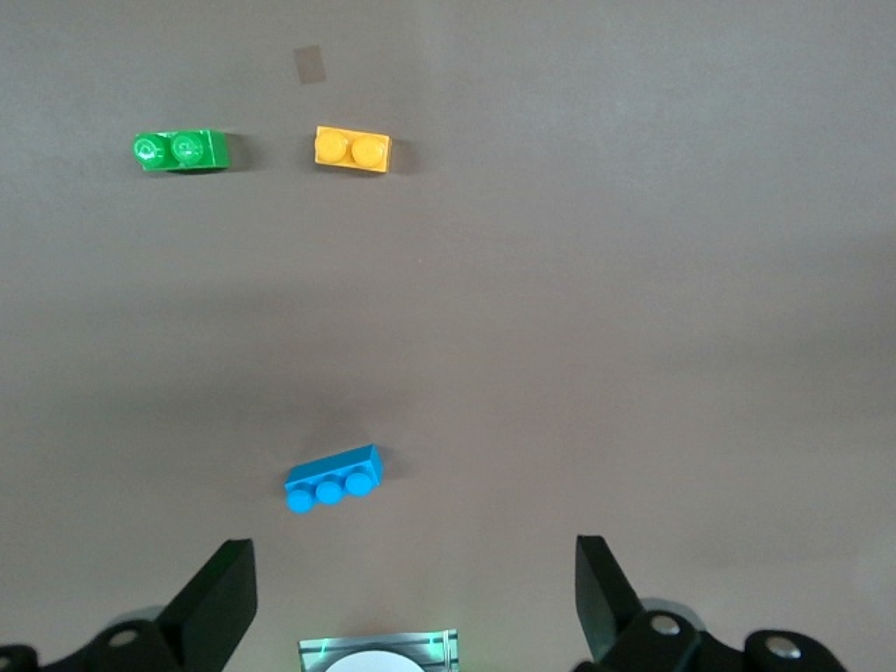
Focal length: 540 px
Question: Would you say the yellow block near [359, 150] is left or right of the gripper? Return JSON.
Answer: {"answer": "left"}

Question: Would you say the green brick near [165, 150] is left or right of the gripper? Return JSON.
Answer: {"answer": "left"}

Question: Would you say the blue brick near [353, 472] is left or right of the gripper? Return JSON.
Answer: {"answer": "left"}

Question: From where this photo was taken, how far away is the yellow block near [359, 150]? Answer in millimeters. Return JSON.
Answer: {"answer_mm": 464}

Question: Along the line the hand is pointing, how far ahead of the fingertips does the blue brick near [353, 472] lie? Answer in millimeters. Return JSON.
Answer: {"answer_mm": 379}

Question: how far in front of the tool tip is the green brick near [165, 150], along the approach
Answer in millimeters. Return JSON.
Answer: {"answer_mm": 308}

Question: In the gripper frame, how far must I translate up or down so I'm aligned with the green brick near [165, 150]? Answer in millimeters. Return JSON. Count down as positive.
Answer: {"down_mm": -198}

